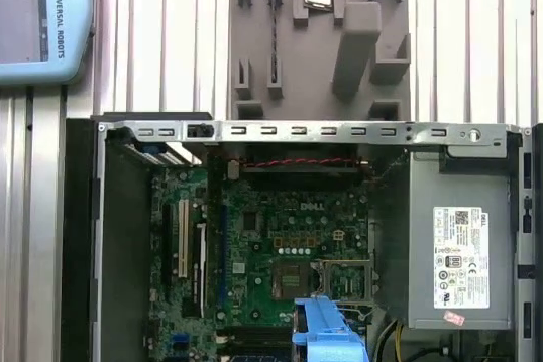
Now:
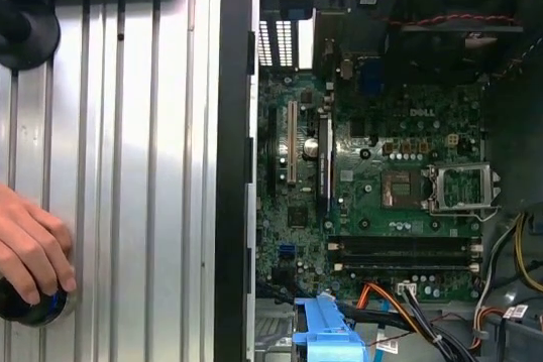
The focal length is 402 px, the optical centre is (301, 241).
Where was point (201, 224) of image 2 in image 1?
hidden
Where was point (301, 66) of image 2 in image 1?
[194, 163]
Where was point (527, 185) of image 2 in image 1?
[389, 295]
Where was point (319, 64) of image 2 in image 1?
[209, 163]
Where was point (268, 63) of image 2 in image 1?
[160, 163]
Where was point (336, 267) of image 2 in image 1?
[222, 360]
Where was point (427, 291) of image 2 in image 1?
out of view
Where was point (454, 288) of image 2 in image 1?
out of view
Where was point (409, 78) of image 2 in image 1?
[282, 187]
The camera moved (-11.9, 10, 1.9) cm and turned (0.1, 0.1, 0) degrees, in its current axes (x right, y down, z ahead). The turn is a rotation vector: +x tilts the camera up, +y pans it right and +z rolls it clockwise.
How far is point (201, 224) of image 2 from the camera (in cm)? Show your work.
In image 1: hidden, so can't triangulate
Depth by eye ~ 44.5 cm
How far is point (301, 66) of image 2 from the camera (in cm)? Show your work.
In image 1: (194, 163)
Lens distortion: small
Without the rotation = (194, 163) rotated by (-0.1, -0.1, 0) degrees = (193, 164)
Disparity in x = 193 - 301 = -108 px
Pixels from centre = 193 - 301 = -108 px
Depth = (focal length * move right - pixels from centre * move ahead) / disparity = (402 * (-11.9) - (-108) * 1.9) / (-108) = (-4783.8 - (-205.2)) / (-108) = -4578.6 / (-108) = 42.4 cm
